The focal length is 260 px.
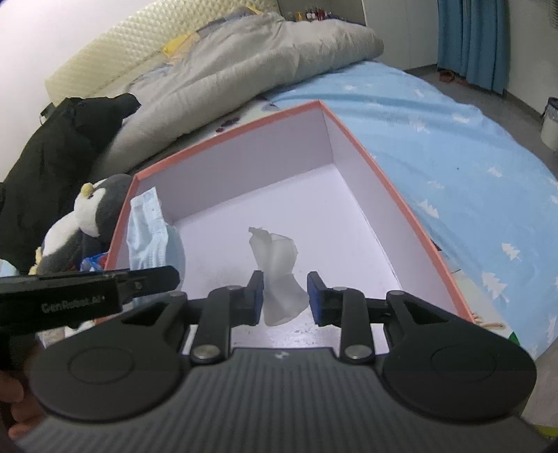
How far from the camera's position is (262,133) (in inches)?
14.14

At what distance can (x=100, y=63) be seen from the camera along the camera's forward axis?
123.7 centimetres

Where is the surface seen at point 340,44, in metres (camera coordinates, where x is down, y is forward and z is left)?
(-0.511, 0.636, -0.168)

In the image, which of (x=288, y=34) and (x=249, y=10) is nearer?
(x=288, y=34)

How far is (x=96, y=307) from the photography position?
9.5cm

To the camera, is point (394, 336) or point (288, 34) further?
point (288, 34)

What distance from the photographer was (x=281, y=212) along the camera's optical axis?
382 mm

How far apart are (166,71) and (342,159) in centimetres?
115.8

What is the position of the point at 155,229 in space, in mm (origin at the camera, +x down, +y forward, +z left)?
(12, 202, 110)

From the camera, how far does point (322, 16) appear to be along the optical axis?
1.42m

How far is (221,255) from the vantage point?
0.36 metres

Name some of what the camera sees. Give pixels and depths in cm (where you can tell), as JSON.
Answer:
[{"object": "bed", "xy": [453, 157], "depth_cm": 35.9}, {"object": "wall", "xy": [28, 42]}]

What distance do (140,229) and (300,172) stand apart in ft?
0.91

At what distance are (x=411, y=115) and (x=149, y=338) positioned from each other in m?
0.53

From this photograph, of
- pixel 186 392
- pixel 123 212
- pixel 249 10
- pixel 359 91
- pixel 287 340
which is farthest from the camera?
pixel 249 10

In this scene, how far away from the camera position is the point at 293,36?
2.642 feet

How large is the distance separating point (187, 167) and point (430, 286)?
1.146 feet

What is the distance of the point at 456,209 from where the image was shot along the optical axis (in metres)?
0.30
